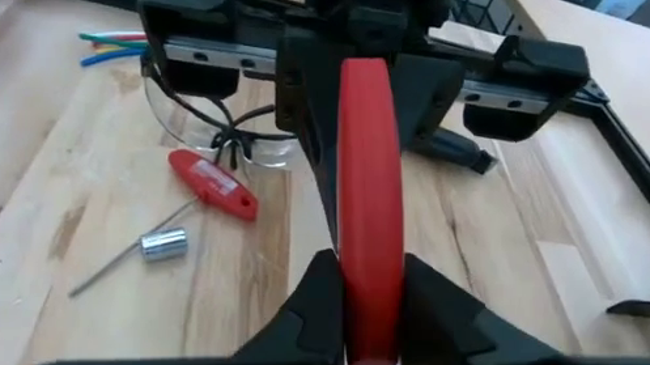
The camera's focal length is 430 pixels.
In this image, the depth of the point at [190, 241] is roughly 0.277 meters.
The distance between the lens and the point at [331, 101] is 0.161 meters.
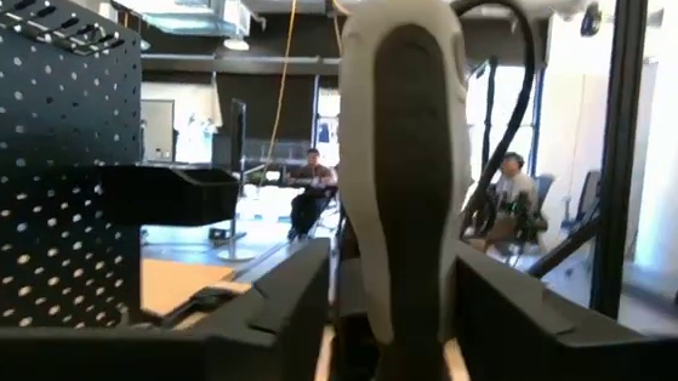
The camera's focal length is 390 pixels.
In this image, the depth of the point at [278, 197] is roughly 5.113 meters.
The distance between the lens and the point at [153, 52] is 5.009 meters.
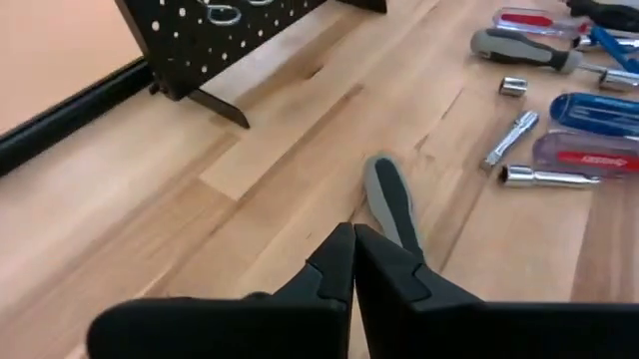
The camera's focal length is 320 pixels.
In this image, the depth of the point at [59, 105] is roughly 0.297 meters.
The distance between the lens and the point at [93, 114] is 0.309 meters.
